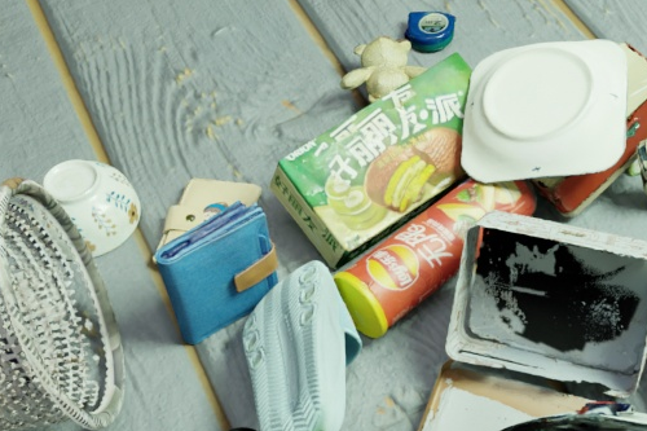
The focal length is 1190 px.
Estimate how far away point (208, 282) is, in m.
1.068
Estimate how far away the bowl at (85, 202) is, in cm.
120.2
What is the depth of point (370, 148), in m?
1.167
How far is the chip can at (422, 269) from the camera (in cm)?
114.3
